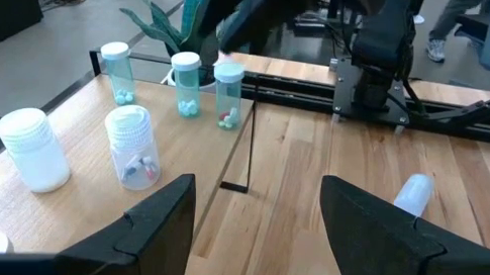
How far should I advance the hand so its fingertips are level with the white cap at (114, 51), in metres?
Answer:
about 0.234 metres
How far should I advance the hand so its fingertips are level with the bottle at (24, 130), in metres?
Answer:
about 0.121 metres
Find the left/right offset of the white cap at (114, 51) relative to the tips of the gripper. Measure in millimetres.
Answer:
left: 129 millimetres
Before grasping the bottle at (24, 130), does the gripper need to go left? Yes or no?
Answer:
yes
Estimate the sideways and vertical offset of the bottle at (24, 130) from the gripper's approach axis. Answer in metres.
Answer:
left: 0.160 metres, down: 0.021 metres
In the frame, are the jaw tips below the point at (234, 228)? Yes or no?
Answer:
no
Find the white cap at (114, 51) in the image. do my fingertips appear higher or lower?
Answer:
lower
